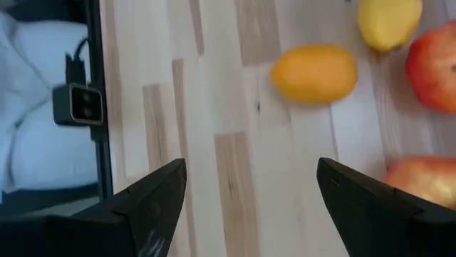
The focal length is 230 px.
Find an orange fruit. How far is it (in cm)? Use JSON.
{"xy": [314, 72], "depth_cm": 20.3}
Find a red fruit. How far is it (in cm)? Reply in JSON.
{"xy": [431, 60], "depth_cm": 18.8}
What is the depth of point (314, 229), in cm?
24.4
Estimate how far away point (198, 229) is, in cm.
27.0
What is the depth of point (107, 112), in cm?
30.4
